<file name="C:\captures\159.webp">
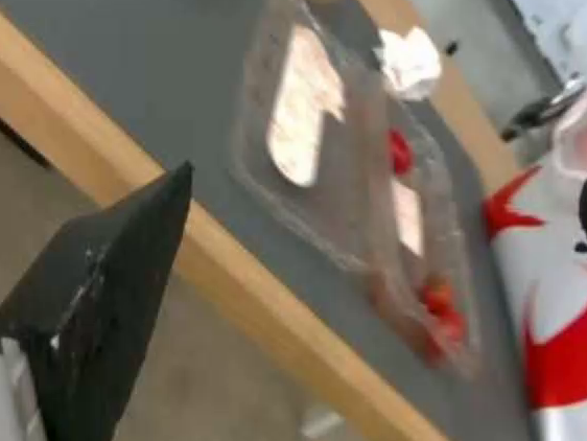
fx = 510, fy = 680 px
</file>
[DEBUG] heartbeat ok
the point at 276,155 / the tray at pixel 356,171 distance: 89 millimeters
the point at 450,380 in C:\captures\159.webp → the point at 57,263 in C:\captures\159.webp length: 332 millimeters
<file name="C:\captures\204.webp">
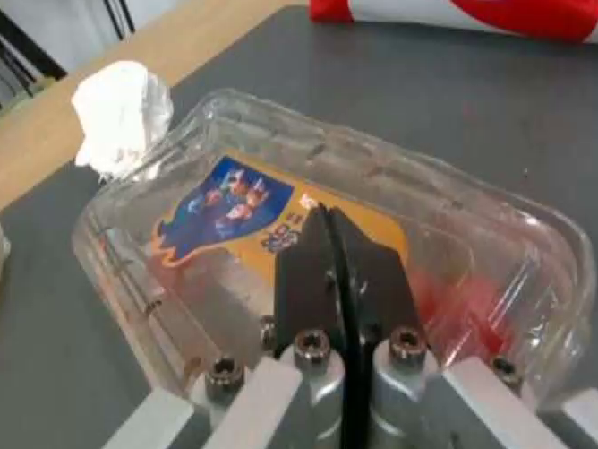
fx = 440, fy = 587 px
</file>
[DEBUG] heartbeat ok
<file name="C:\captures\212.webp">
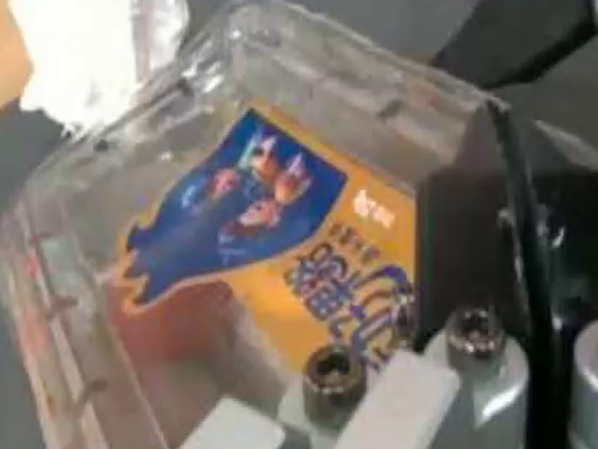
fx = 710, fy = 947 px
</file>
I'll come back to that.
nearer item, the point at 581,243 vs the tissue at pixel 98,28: the point at 581,243
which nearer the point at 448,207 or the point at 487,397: the point at 487,397
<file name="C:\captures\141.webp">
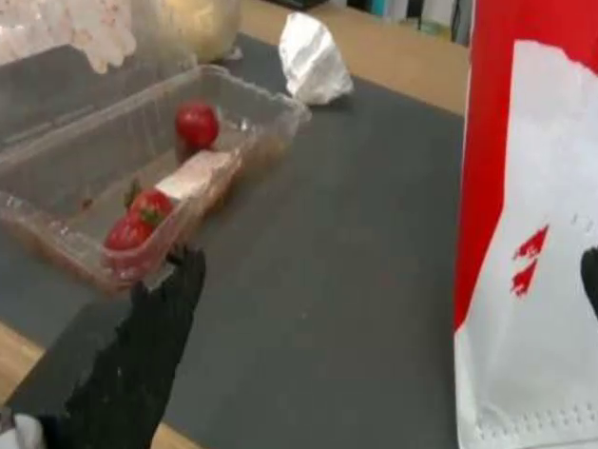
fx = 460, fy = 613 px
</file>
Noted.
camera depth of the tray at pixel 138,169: 328 millimeters
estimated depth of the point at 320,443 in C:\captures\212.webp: 90 millimeters
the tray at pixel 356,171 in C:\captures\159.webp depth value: 385 millimeters
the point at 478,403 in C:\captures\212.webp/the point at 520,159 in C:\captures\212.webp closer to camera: the point at 478,403 in C:\captures\212.webp
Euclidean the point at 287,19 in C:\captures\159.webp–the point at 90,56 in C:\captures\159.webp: 204 millimeters
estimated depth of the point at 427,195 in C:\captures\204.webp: 212 millimeters
